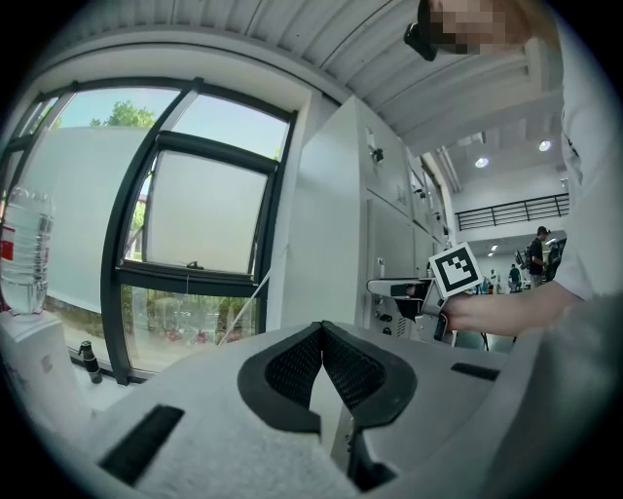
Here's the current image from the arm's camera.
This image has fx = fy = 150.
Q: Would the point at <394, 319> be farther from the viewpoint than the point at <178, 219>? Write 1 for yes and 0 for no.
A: 0
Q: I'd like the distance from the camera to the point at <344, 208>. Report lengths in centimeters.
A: 36.8 centimetres
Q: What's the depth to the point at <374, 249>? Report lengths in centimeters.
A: 33.7 centimetres
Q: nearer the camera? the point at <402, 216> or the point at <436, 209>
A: the point at <402, 216>
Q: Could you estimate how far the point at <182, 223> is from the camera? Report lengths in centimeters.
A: 74.0 centimetres
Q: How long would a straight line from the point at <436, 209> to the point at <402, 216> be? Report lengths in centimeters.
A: 61.1 centimetres
